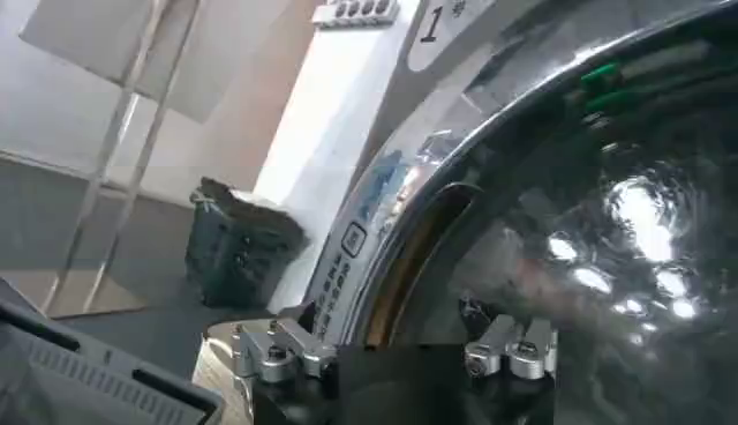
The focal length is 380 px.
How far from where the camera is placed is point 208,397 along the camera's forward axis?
596 mm

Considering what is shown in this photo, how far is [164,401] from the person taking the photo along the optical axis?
0.60 meters

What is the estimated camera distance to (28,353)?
605mm

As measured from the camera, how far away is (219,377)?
76.1 centimetres

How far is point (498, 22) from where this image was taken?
25.8cm

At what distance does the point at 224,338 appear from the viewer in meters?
0.80

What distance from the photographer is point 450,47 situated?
0.933 feet
